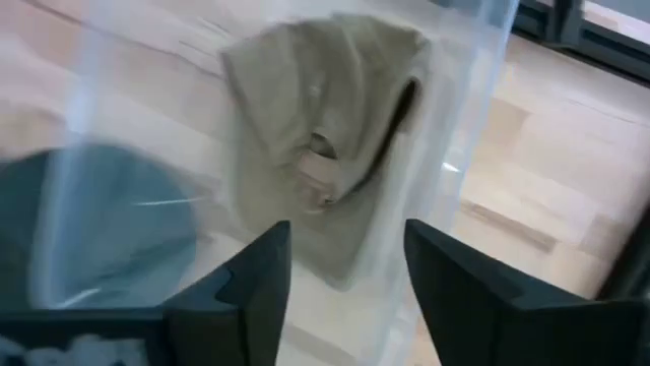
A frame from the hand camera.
### Forward distance along the tool axis, fingertips to the hat at (323, 143)?
It's 19.1 cm.

### Which way should the end effector shift to line up with the hat at (323, 143), left or right?
Left, as far as I can tell.

